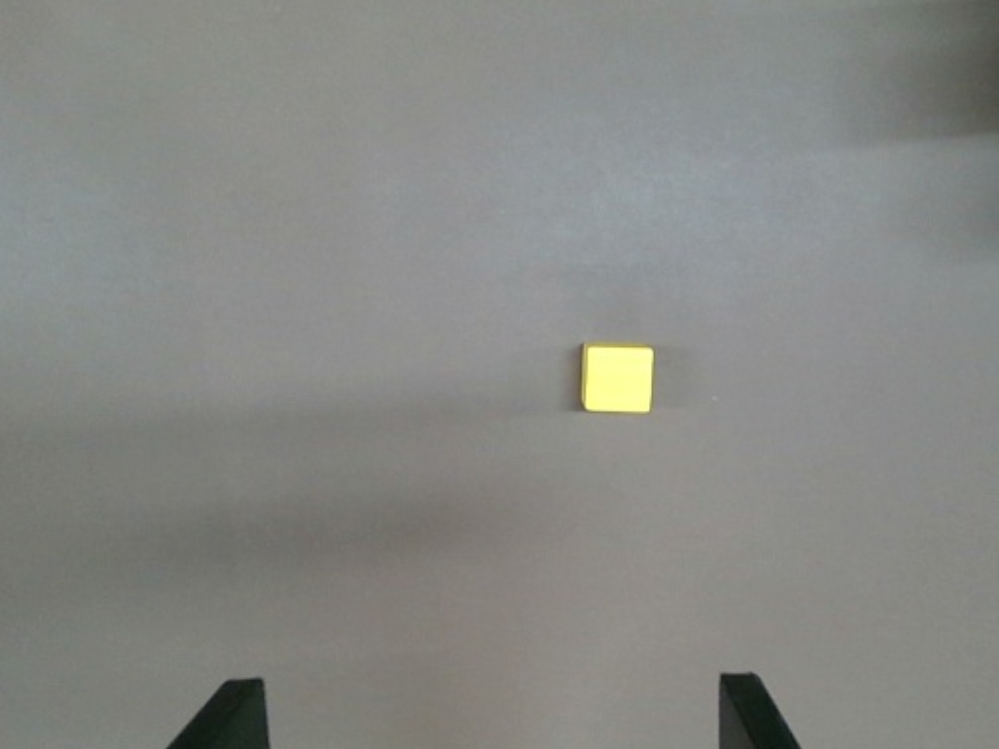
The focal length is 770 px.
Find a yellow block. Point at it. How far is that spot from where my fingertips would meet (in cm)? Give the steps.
Where the fingertips would meet: pixel (494, 690), depth: about 16.4 cm
Yellow block: pixel (616, 378), depth: about 58.8 cm
Ahead = object depth - fingertip depth = 58.8 - 16.4 = 42.4 cm
Right of the fingertips: about 6.5 cm
Down from the fingertips: about -8.4 cm
Straight-line distance = sqrt(ahead^2 + right^2 + down^2) = sqrt(42.4^2 + 6.5^2 + (-8.4)^2) = 43.7 cm
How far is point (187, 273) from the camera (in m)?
0.618
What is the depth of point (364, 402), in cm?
63.9
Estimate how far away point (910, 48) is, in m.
0.597
